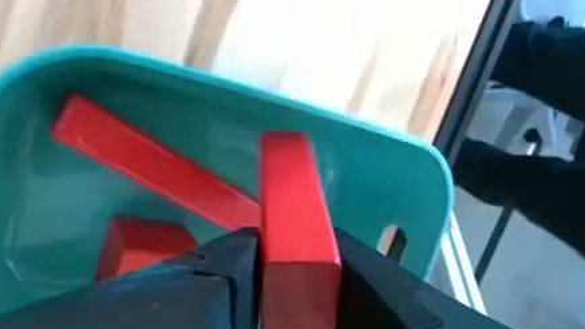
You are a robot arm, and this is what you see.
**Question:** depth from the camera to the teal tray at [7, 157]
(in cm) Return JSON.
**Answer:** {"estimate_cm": 13.6}

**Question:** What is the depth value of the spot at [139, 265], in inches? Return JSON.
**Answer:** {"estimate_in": 5.7}

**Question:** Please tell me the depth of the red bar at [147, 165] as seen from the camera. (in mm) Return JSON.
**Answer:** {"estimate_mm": 146}

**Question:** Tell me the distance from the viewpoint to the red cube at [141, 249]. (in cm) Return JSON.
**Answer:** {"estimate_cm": 14.6}

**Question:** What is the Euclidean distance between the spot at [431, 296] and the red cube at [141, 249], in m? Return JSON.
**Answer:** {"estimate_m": 0.106}

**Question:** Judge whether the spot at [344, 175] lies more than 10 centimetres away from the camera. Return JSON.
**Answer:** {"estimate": true}

